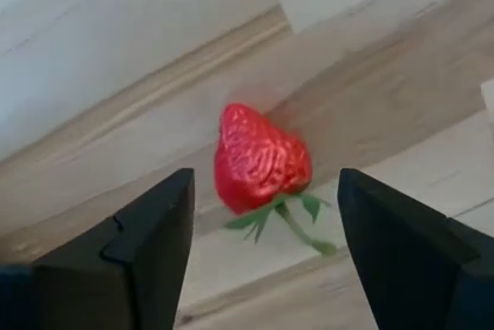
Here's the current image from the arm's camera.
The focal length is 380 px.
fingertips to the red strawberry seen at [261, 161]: 0.010 meters.
